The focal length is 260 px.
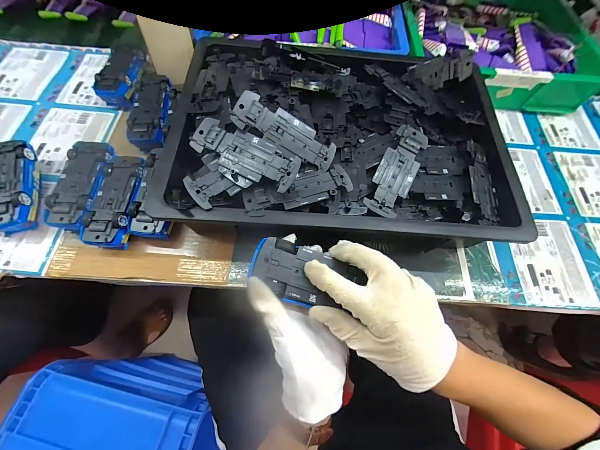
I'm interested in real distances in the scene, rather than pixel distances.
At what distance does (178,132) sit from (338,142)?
20.5 cm

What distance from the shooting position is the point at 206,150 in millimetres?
298

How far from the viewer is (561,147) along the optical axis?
1.629 feet

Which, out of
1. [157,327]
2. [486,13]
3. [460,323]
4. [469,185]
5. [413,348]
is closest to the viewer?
[413,348]

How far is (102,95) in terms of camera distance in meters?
0.43

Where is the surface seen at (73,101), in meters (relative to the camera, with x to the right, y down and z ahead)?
(-0.407, -0.222, 0.462)

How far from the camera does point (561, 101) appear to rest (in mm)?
528

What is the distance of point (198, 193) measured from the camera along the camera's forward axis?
0.928 feet

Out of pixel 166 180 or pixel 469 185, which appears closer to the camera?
pixel 166 180

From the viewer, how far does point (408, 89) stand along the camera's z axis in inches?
15.68

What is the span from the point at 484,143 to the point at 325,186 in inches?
9.98

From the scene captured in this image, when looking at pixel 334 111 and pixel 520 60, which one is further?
pixel 520 60

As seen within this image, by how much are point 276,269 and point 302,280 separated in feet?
0.09

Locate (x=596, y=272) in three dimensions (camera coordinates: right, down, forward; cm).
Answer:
(44.8, 7.2, 38.7)

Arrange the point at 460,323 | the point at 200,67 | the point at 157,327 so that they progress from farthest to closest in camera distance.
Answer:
the point at 460,323, the point at 157,327, the point at 200,67

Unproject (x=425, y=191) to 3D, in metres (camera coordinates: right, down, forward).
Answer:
(0.163, -0.043, 0.334)

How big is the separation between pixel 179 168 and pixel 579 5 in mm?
1106

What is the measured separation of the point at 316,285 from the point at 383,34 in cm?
50.3

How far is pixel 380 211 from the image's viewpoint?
0.32 m

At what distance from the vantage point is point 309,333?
0.24 metres

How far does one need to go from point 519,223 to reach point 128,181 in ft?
1.66

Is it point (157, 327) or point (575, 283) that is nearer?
point (575, 283)

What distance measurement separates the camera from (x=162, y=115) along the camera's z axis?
0.40m
